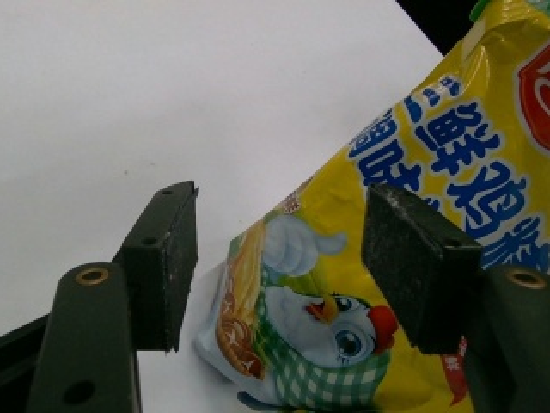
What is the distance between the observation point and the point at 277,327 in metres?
0.16

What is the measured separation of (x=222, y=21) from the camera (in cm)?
33.7

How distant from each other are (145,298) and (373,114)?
0.36 meters

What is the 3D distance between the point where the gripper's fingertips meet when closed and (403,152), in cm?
5.7

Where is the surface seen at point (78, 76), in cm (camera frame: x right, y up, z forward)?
(-12.7, 8.4, 22.9)

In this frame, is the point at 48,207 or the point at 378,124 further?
the point at 48,207

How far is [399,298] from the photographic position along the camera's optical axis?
87mm

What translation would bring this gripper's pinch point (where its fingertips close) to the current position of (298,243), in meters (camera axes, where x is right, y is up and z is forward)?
(0.009, -0.013, 0.044)

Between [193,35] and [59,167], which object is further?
[193,35]

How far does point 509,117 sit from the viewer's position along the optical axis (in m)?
0.12

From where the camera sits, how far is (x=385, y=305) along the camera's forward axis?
0.436ft

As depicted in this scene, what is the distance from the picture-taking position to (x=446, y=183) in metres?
0.13

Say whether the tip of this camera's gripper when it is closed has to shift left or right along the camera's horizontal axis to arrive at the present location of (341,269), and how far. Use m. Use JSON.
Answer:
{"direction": "right", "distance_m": 0.024}

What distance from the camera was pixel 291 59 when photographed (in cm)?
36.5

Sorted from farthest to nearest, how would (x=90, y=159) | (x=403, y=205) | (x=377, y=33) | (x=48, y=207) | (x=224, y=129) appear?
(x=377, y=33)
(x=224, y=129)
(x=90, y=159)
(x=48, y=207)
(x=403, y=205)

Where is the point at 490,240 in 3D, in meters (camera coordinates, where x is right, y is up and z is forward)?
(0.063, -0.010, 0.114)

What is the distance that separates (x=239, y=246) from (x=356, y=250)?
6.8 centimetres

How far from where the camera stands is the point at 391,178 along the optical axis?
0.466 ft

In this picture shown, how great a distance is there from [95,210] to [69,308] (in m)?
0.15

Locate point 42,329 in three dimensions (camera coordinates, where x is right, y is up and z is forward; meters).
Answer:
(-0.043, -0.023, 0.065)

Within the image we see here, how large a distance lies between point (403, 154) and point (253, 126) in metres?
0.17

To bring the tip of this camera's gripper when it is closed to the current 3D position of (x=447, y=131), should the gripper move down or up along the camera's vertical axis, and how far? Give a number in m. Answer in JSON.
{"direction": "up", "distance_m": 0.028}

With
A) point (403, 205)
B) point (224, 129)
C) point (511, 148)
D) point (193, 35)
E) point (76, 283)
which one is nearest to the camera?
point (76, 283)

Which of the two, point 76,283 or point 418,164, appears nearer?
point 76,283

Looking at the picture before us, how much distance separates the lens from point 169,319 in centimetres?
7.7

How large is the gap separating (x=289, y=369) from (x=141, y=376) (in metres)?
0.07
